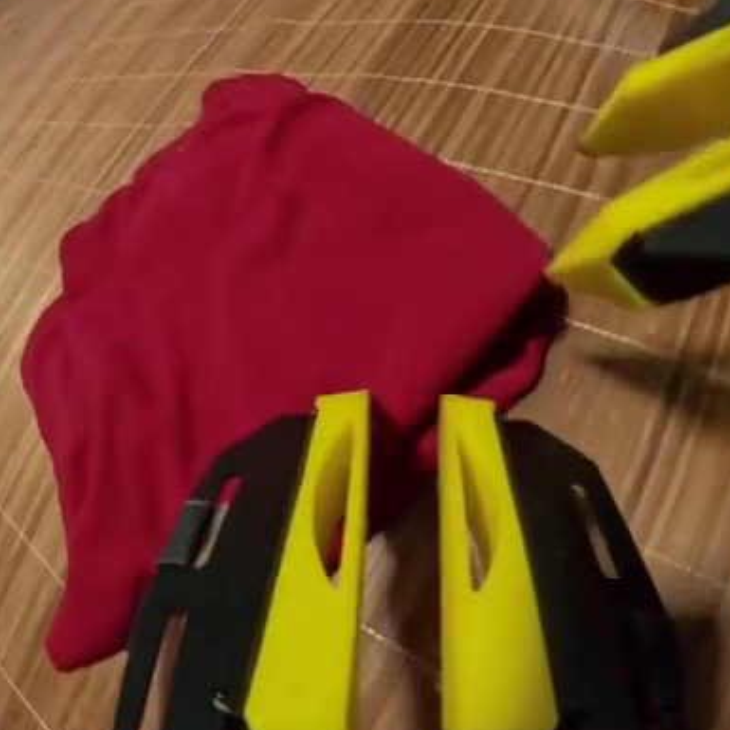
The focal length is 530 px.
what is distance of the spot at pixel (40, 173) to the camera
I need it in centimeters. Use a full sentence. From the lens, the spot at pixel (40, 173) is about 59.7 cm away.
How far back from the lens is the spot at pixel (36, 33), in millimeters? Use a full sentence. The spot at pixel (36, 33) appears at a camera distance of 935 mm.
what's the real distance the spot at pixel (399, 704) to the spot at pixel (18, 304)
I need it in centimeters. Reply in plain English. Straight-line distance, the spot at pixel (399, 704) to the spot at pixel (18, 304): 51.4 cm.
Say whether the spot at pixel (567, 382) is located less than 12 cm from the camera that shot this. No
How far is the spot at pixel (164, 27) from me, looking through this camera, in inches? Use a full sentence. Relative to the camera, the spot at pixel (164, 27) sits at a depth of 25.5 in.
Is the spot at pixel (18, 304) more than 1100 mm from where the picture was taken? No
